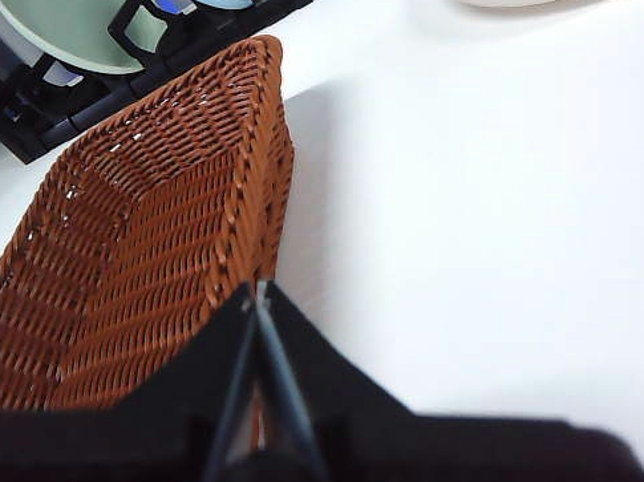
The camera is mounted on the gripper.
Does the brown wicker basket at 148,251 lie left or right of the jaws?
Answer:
Left
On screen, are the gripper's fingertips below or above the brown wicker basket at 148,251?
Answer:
Below
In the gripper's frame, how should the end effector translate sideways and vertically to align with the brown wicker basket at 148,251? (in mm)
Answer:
69 mm left, 105 mm down
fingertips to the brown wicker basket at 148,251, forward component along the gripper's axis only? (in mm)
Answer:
229 mm
